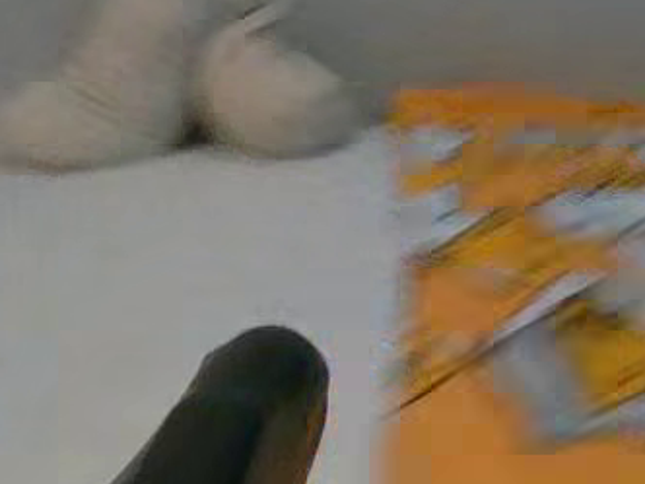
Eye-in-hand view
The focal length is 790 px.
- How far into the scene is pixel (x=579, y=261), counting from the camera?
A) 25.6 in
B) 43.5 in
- A)
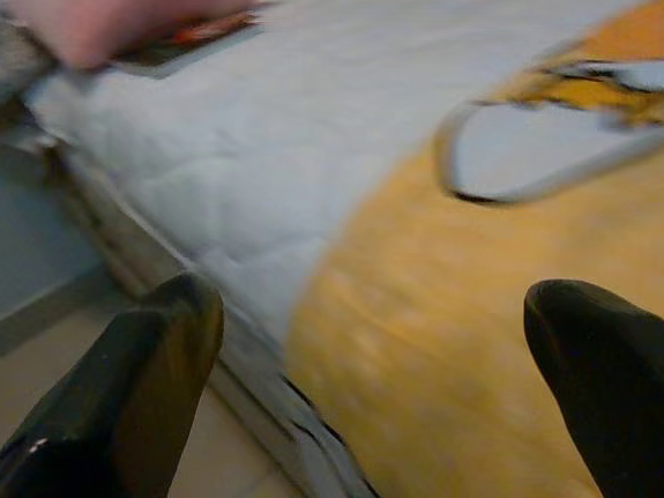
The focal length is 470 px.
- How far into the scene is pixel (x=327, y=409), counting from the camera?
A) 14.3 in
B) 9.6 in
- B)
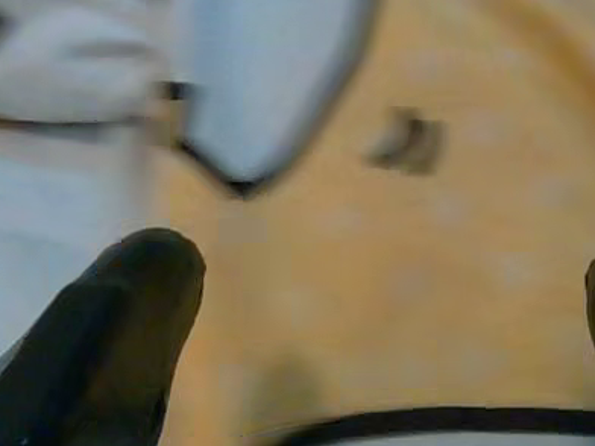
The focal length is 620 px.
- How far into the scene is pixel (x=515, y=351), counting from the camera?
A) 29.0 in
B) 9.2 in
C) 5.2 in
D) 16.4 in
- C)
